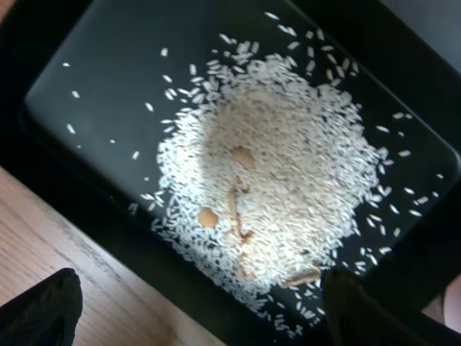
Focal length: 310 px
Q: Using the camera on my hand, how far up or down is the black tray located at <12, 133> from where I point?
A: 0.9 centimetres up
Q: Relative to my fingertips, how far to the side is the black tray located at <12, 133>?
Options: 11.8 centimetres to the right | 11.8 centimetres to the left
A: 11.8 centimetres to the left
Q: Question for the scene: gripper goes 5.7 centimetres ahead in its facing direction — is the black tray located at <12, 133> still beyond it?
Options: Yes | No
A: Yes
